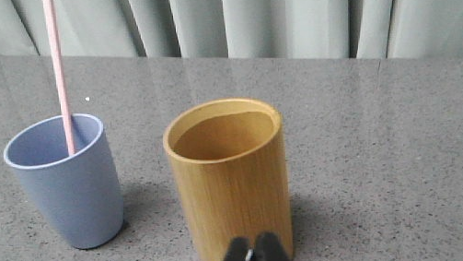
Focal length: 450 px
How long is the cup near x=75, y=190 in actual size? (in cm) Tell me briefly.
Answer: Roughly 11.9 cm.
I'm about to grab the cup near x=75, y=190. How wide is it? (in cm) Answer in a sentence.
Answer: It measures about 7.0 cm.
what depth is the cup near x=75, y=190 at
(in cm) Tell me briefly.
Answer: Roughly 36.1 cm.
